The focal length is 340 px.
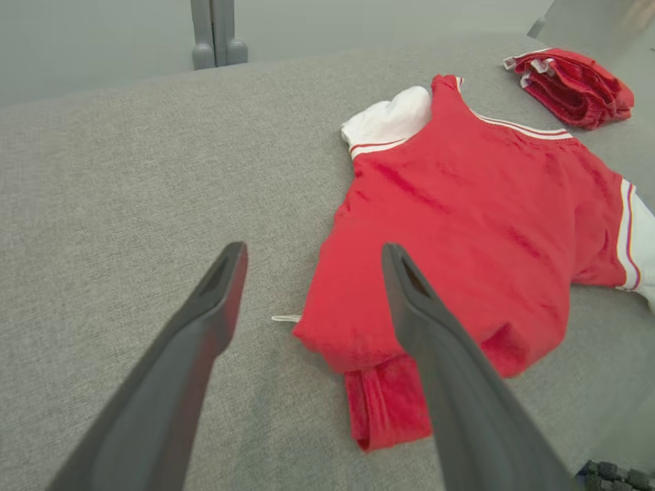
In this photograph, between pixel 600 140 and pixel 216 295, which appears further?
pixel 600 140

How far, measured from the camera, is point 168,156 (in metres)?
0.279

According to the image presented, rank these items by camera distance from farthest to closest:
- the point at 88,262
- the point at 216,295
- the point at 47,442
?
1. the point at 88,262
2. the point at 47,442
3. the point at 216,295

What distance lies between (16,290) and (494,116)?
0.490m

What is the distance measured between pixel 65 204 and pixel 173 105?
5.69 inches

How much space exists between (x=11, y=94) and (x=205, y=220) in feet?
1.793

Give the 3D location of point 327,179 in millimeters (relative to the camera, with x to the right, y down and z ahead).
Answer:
(0, -60, 298)

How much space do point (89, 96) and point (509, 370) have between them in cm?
42.9

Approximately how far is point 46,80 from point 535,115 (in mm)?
749

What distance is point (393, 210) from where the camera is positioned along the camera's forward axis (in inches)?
11.05

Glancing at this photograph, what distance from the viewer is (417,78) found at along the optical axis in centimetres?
42.4

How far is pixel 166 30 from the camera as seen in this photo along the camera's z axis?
0.544 m

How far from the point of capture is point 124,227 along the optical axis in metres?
0.237

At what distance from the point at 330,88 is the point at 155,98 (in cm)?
19.0

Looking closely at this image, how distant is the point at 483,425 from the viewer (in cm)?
5.9

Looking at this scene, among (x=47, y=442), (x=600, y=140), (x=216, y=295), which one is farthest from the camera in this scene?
(x=600, y=140)

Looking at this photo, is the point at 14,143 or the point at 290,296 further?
the point at 14,143

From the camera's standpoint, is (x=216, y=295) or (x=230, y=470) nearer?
(x=216, y=295)

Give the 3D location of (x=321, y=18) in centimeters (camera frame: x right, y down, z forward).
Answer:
(-1.3, -47.2, 67.1)

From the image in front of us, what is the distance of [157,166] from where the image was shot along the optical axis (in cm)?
27.1

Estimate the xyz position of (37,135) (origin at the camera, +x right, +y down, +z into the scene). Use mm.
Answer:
(-257, -98, 271)

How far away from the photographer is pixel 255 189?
277 mm

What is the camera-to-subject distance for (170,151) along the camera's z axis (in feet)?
0.928
